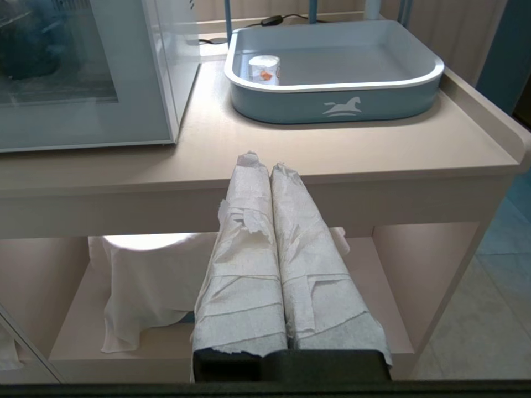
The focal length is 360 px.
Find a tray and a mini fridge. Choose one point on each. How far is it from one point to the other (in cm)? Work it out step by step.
Tray: at (360, 71), depth: about 69.2 cm
Mini fridge: at (18, 75), depth: about 45.0 cm
Difference across the image: about 51.9 cm
Depth difference = 69.2 - 45.0 = 24.2 cm
Straight-line distance = sqrt(difference across the image^2 + depth difference^2) = sqrt(51.9^2 + 24.2^2) = 57.3 cm
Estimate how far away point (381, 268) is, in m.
0.93
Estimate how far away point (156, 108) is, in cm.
47.1
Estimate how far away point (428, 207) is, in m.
0.49
